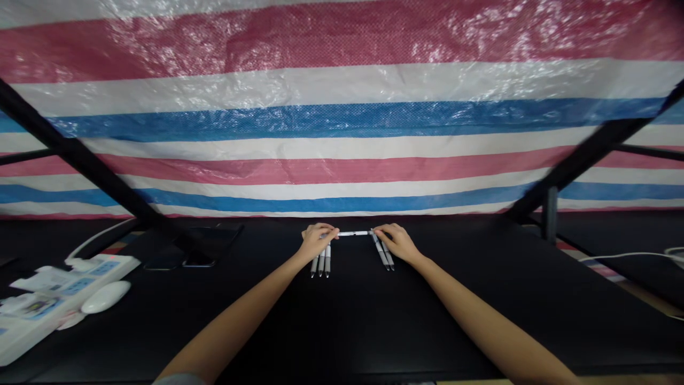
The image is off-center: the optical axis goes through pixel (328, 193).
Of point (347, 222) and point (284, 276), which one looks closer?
point (284, 276)

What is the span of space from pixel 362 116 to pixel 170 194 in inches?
21.60

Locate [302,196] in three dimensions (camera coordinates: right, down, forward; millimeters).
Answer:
(-61, 10, 403)

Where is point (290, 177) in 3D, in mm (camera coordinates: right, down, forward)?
(-84, -46, 377)

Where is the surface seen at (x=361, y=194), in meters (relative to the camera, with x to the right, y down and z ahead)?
(0.080, 0.004, 0.404)

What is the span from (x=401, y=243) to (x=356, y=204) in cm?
15.6

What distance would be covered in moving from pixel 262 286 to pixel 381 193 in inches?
13.43

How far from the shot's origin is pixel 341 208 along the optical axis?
45.4cm

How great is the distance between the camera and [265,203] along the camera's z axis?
432mm

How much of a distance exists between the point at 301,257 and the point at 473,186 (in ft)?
1.562

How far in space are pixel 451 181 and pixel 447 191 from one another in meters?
0.034

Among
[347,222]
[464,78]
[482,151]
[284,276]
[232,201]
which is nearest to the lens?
[464,78]

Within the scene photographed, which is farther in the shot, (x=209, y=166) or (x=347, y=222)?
(x=347, y=222)

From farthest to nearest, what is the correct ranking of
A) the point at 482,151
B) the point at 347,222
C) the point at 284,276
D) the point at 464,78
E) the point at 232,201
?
the point at 347,222 > the point at 232,201 > the point at 482,151 > the point at 284,276 > the point at 464,78

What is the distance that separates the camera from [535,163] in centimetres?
40.2

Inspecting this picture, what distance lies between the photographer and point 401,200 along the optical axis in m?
0.430

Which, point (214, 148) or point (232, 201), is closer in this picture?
point (214, 148)

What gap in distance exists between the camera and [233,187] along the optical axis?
0.390 m

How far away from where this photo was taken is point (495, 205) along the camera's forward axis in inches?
20.20

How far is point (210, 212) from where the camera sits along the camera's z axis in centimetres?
50.2

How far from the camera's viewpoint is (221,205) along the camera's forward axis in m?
0.466

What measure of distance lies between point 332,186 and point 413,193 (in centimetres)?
20.1

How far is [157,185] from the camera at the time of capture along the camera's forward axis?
0.432 metres
